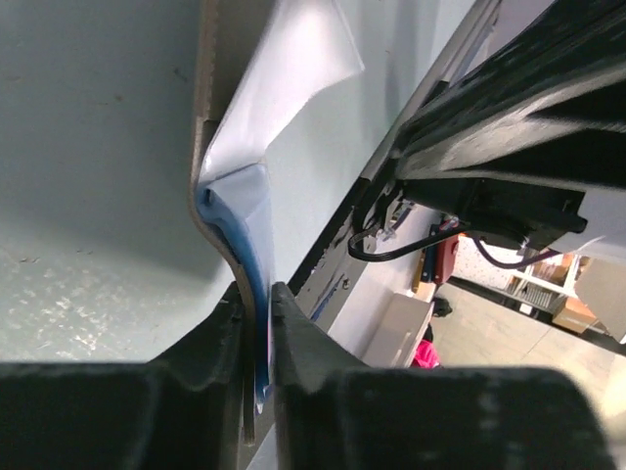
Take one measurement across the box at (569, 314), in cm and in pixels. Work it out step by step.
Real size: about 30.9 cm
Endpoints: (560, 306), (586, 328)
Size in pixels = sqrt((586 - 560)^2 + (328 - 306)^2) = 34 px
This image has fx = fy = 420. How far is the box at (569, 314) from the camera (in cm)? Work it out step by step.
Depth = focal length * real size / size in pixels = 420 * 30.9 / 34 = 381.7 cm
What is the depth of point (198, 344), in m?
0.088
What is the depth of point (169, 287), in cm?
18.6
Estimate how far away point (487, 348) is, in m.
4.240
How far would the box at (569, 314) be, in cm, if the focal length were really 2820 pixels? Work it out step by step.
Depth = focal length * real size / size in pixels = 2820 * 30.9 / 34 = 2562.9 cm
